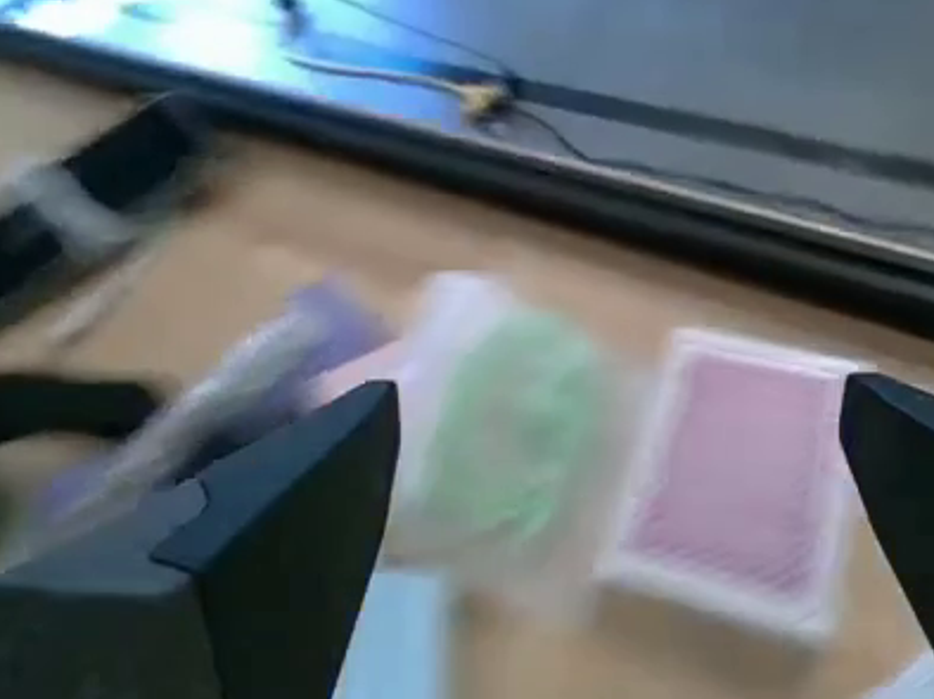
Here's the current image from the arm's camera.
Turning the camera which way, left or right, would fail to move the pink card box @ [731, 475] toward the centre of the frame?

left

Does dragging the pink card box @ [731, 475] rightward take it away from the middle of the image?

yes

